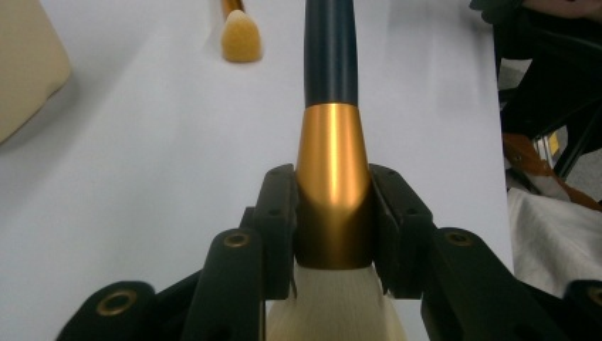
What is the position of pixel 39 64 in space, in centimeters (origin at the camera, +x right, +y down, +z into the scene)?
(-14.0, -5.7, 16.3)

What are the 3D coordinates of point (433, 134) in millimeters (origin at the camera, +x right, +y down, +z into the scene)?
(111, -31, 258)

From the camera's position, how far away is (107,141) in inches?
7.30

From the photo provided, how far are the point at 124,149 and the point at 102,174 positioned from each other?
0.019 metres

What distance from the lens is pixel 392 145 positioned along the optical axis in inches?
9.50

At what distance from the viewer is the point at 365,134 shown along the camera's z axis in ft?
0.788

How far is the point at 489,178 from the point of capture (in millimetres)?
249

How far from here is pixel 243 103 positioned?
0.224 m

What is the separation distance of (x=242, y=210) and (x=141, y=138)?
0.078m

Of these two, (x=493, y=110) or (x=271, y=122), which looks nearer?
(x=271, y=122)

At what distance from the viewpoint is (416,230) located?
0.065m

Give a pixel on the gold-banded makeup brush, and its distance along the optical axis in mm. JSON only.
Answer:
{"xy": [334, 176], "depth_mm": 77}

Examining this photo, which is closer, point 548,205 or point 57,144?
point 57,144

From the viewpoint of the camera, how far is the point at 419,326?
17.9 cm

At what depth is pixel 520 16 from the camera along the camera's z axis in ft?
0.949

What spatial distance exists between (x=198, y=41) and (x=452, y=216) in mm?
233

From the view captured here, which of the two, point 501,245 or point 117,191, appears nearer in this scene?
point 117,191

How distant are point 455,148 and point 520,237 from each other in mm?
147
